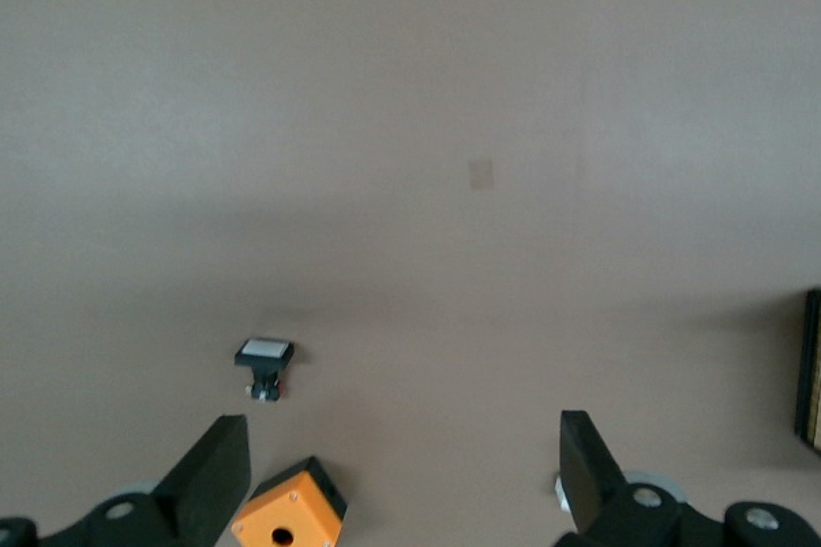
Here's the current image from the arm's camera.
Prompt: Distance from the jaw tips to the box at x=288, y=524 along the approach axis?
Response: 31.5 centimeters

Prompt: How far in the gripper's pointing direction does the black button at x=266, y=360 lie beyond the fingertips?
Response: 34.4 centimeters

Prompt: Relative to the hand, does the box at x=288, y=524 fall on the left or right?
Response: Left

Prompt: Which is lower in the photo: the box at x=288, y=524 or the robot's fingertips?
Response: The box at x=288, y=524

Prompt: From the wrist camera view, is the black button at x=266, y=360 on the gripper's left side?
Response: Yep

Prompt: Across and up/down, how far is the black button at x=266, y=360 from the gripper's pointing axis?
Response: Left by 16.1 centimeters, down by 10.0 centimeters

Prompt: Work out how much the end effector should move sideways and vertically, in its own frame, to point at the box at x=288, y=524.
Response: Left by 13.5 centimeters, down by 25.1 centimeters

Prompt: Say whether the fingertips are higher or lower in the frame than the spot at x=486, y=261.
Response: Lower

